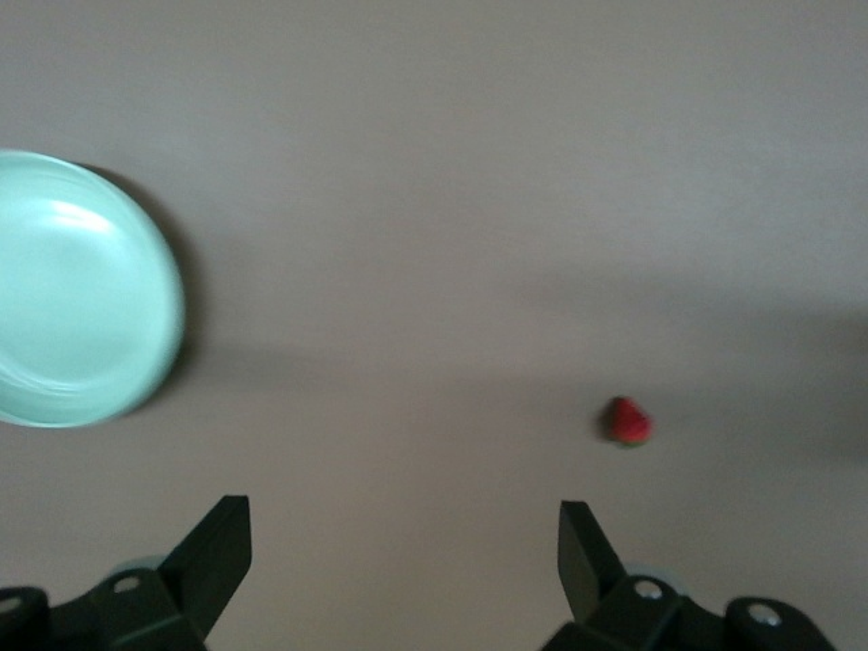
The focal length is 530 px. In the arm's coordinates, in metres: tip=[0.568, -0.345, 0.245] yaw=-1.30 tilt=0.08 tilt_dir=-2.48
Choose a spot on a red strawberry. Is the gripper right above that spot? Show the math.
Red strawberry: at (631, 423)
Spot straight below the gripper: (414, 357)
Error right in the image ~ 0.167 m
Error up in the image ~ -0.053 m
Image right, in the arm's axes = (cos(yaw), sin(yaw)) = (cos(-1.30), sin(-1.30)) = (0.267, -0.964)
Image up, in the arm's axes = (-sin(yaw), cos(yaw)) = (0.964, 0.267)
Move = error right * image right + error up * image up = 0.167 * (0.267, -0.964) + (-0.053) * (0.964, 0.267) = (-0.007, -0.175) m
Target = tip + move = (0.568, -0.345) + (-0.007, -0.175) = (0.561, -0.520) m
Distance to move = sqrt((-0.007)**2 + (-0.175)**2) = 0.175 m
Lined up (within 0.02 m)? 0.175 >= 0.02, so no
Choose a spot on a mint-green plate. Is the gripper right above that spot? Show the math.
Mint-green plate: at (91, 297)
Spot straight below the gripper: (414, 357)
Error right in the image ~ -0.241 m
Error up in the image ~ 0.053 m
Image right, in the arm's axes = (cos(yaw), sin(yaw)) = (cos(-1.30), sin(-1.30)) = (0.267, -0.964)
Image up, in the arm's axes = (-sin(yaw), cos(yaw)) = (0.964, 0.267)
Move = error right * image right + error up * image up = -0.241 * (0.267, -0.964) + 0.053 * (0.964, 0.267) = (-0.013, 0.246) m
Target = tip + move = (0.568, -0.345) + (-0.013, 0.246) = (0.555, -0.099) m
Distance to move = sqrt((-0.013)**2 + 0.246**2) = 0.246 m
Lined up (within 0.02 m)? 0.246 >= 0.02, so no
